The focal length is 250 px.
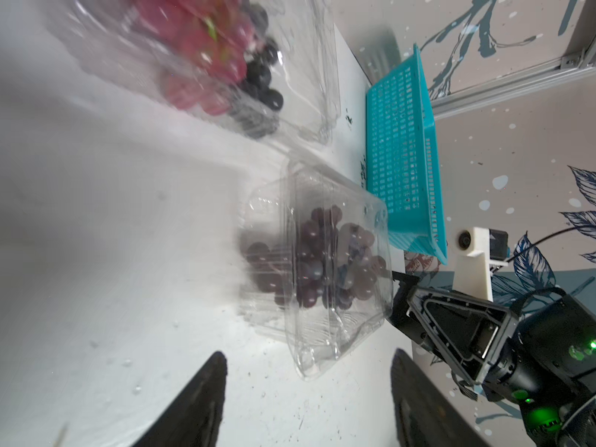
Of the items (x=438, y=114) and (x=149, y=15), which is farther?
(x=438, y=114)

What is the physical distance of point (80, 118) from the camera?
4.71 inches

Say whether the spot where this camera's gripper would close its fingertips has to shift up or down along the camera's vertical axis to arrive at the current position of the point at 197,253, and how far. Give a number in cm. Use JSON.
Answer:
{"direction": "up", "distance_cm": 3.1}

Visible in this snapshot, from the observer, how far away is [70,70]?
11.8cm

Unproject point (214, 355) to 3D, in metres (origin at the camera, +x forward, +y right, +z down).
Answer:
(0.092, -0.029, 0.044)

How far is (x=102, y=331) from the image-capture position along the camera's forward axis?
12.1 centimetres

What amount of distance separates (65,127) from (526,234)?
0.76 m

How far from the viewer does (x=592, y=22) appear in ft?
1.48

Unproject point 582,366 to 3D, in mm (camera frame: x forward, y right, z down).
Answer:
(225, 265, 124)

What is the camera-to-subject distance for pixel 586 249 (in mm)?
487

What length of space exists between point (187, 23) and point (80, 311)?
12.8 cm

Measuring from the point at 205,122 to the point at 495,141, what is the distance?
0.72 m

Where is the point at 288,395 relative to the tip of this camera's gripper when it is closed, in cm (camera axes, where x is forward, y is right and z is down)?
(13.0, -1.1, 9.5)

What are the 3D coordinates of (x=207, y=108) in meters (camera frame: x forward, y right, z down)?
(0.161, -0.057, -0.069)

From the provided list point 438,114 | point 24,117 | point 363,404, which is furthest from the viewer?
point 438,114

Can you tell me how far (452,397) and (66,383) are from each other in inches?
30.76

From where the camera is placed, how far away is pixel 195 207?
16.5 cm

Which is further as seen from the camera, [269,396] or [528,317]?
[528,317]

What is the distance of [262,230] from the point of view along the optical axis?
215mm

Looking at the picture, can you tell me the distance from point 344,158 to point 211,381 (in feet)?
1.15

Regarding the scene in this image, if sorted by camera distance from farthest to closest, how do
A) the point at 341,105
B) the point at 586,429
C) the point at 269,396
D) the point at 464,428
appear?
1. the point at 341,105
2. the point at 586,429
3. the point at 269,396
4. the point at 464,428

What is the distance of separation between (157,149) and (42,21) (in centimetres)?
6.2

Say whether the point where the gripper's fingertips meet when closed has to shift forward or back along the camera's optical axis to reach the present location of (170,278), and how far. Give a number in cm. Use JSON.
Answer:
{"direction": "forward", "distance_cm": 5.3}

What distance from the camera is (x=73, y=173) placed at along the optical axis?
11.6 cm

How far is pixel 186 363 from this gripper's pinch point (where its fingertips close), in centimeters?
9.4

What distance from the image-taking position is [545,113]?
556 mm

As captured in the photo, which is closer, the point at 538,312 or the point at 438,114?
the point at 538,312
